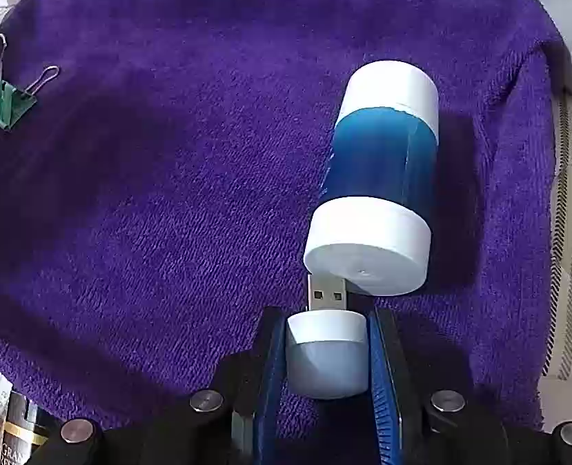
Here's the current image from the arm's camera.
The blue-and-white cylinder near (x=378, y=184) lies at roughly 11.4 centimetres from the camera.
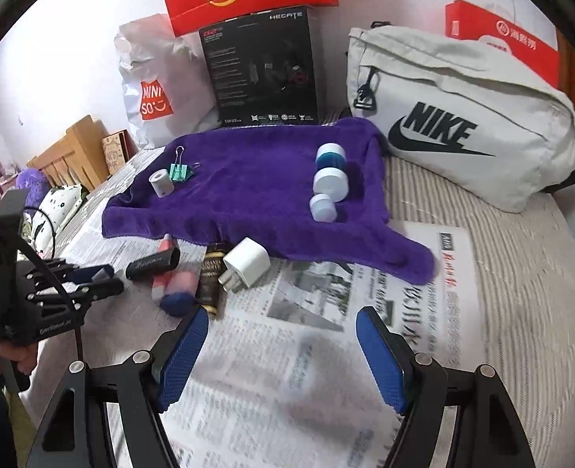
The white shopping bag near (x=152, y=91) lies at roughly 35.8 centimetres from the camera.
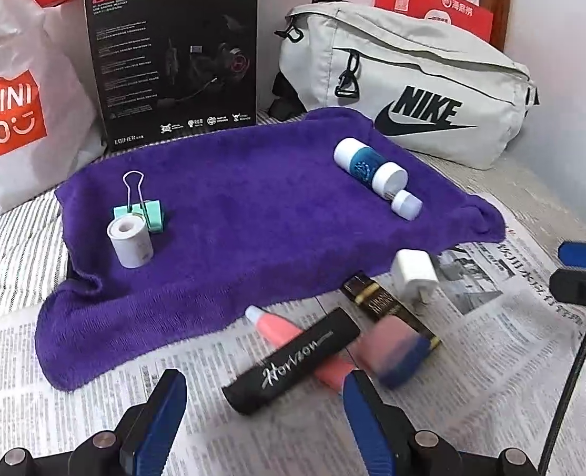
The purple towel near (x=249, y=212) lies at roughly 27.7 centimetres from the camera.
